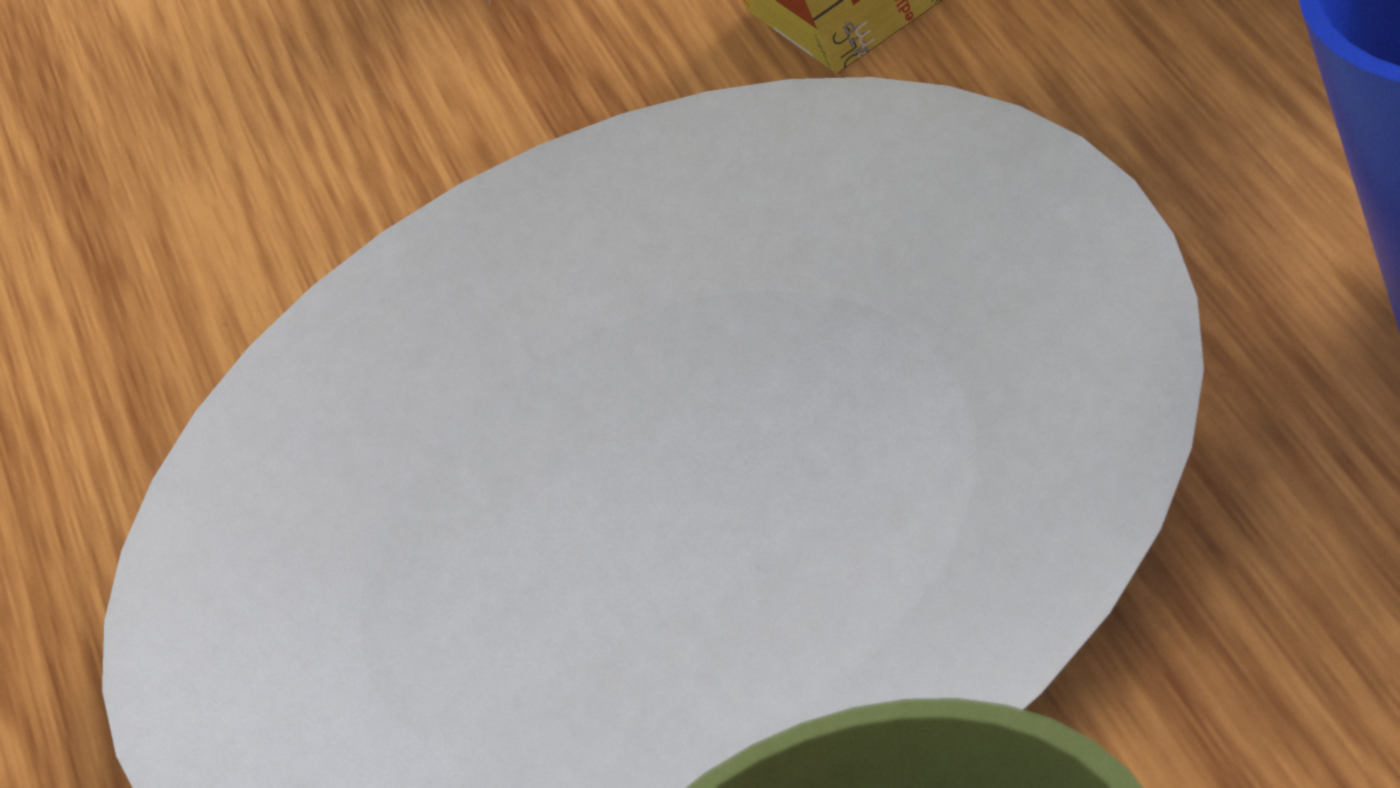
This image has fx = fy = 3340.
Taking depth into account, what's the distance between the plate at pixel (667, 454) and the surface at (650, 128), in mm?
Answer:
approx. 83 mm
is the camera less than 400 mm away from the surface at (627, 669)
Answer:
no
how far away is the plate at pixel (667, 454) from the camera in this shot
Use mm.
Answer:
approx. 622 mm
Is the surface at (774, 14) in front of the surface at (1248, 278), as seen from the camera?
Answer:
no
Give me the range from the camera to the surface at (922, 344). Use mm.
Answer:
approx. 618 mm
